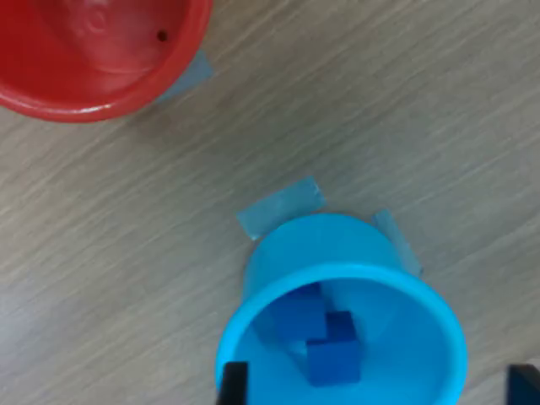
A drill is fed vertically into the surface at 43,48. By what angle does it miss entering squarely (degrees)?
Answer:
84
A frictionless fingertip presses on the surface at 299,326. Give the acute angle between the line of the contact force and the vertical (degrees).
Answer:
14
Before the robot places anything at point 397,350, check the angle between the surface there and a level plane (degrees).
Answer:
85
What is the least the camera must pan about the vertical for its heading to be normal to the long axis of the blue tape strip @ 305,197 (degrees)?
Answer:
27
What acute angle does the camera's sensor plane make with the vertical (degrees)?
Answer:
69
